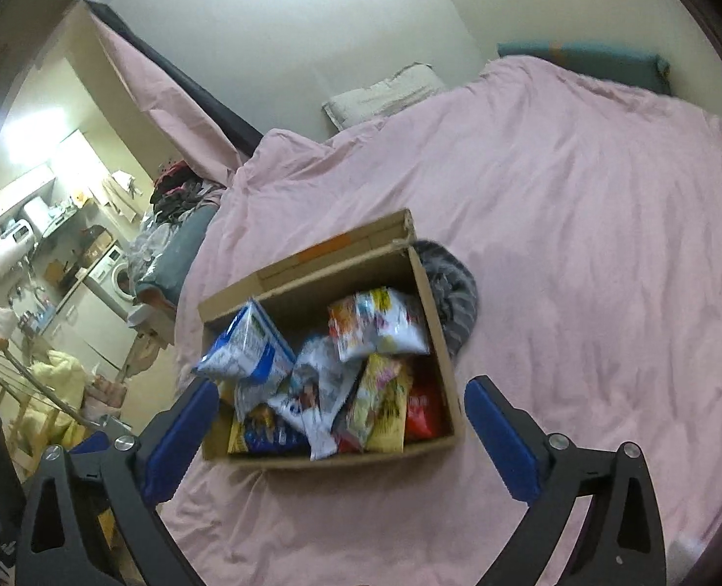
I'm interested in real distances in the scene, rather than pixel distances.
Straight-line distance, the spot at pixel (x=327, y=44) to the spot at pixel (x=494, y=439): 176.4 cm.
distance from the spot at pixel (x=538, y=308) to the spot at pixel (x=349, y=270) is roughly 22.7 cm
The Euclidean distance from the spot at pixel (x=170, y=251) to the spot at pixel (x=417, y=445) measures 69.3 cm.
